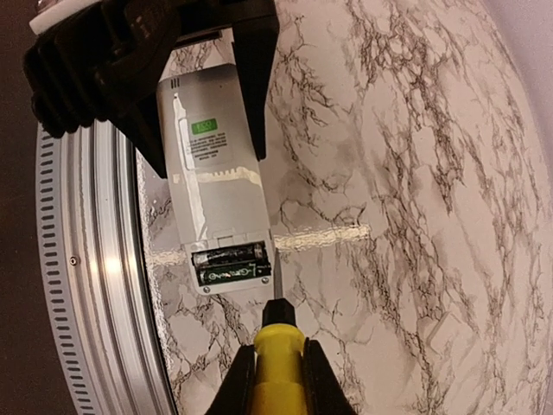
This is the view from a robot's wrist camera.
Q: distance between pixel 134,169 and the yellow-handled screwdriver @ 276,354? Tell me briefly.
The real-world distance between pixel 134,169 and the yellow-handled screwdriver @ 276,354 is approximately 28 cm.
Give me the range from the camera to the yellow-handled screwdriver @ 276,354. Tell me briefly.
Looking through the camera, the yellow-handled screwdriver @ 276,354 is about 9 cm away.
Judging by depth only, is pixel 134,169 nearer to the viewer than pixel 256,150? (yes/no)
No.
What is the true 3D distance from pixel 429,233 to pixel 256,150? Tell me briefly.
In the real scene, pixel 429,233 and pixel 256,150 are separated by 29 cm, point to point.
What depth would a depth sensor at the camera report for pixel 27,130? Tell me briefly.
The camera is separated from pixel 27,130 by 28 cm.
